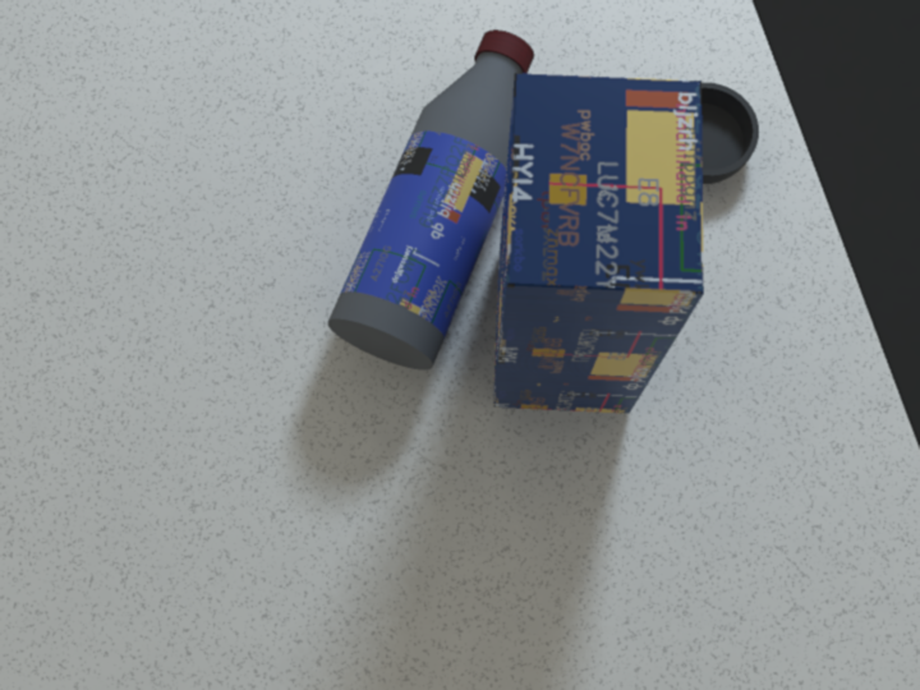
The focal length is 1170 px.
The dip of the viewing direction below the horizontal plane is 74°.
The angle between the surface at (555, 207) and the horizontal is 0°.
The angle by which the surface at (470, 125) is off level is 6°.
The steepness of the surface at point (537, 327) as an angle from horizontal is 90°.
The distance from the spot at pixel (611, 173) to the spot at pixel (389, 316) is 16.6cm.
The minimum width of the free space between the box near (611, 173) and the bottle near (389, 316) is 0.6cm.
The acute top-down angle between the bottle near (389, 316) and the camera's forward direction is 22°.
